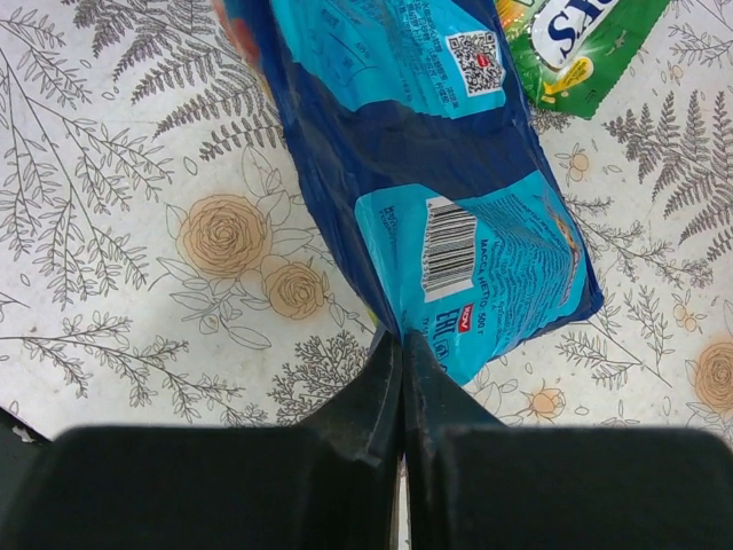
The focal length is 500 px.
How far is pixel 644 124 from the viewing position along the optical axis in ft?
0.907

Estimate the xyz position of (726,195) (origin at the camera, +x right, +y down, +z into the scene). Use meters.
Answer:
(0.219, -0.049, 0.283)

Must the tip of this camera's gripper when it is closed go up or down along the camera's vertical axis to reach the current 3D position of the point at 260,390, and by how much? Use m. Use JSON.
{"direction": "down", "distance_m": 0.033}

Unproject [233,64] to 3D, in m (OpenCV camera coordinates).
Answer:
(-0.063, -0.100, 0.242)

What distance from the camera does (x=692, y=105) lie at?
28.3 cm

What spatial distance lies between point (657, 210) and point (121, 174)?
28.2cm

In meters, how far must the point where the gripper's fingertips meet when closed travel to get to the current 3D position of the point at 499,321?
0.042

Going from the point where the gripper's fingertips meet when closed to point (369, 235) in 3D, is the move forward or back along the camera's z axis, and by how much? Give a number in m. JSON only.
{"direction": "back", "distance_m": 0.018}

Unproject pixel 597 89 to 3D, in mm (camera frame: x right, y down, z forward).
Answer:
(119, -96, 247)

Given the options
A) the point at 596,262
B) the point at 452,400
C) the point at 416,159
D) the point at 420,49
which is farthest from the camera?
the point at 596,262

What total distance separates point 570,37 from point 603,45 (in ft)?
0.072

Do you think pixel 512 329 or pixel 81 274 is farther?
pixel 81 274

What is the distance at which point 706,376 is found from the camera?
0.272 metres

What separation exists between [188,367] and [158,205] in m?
0.074

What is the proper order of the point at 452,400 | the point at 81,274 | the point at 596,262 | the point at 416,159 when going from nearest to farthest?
the point at 452,400, the point at 416,159, the point at 81,274, the point at 596,262

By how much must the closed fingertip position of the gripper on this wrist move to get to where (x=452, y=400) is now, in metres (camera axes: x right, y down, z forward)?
(0.004, 0.003, -0.059)

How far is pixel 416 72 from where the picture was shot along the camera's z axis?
19.3cm

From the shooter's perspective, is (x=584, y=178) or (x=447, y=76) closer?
(x=447, y=76)

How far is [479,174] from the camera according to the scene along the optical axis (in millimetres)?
192

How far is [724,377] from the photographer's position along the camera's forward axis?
0.274 m

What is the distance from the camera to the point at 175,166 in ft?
0.770

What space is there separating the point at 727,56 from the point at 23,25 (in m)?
0.380

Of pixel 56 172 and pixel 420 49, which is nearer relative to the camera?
pixel 420 49

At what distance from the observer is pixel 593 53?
0.255 metres

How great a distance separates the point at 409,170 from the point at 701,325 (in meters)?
0.230

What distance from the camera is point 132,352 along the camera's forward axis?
8.92 inches

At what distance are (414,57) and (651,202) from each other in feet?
0.560
